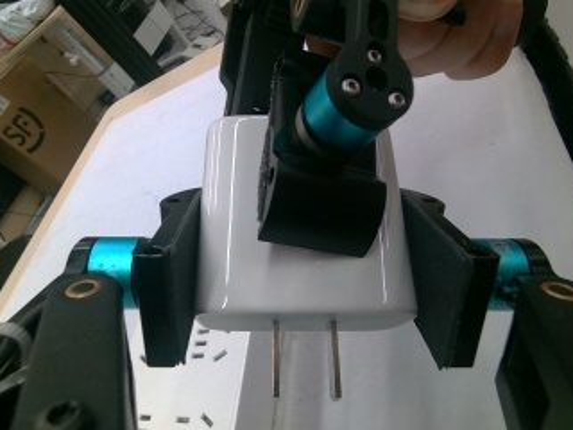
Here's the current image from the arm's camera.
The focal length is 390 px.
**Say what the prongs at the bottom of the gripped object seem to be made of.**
The prongs seem to be made of metal.

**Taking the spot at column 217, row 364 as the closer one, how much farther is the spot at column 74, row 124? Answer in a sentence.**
The gap is 10 ft.

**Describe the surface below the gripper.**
A white tabletop with a light wooden edge.

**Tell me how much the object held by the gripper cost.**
The photo can't show what the held object cost, so I can't tell.

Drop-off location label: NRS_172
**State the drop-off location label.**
NRS_172

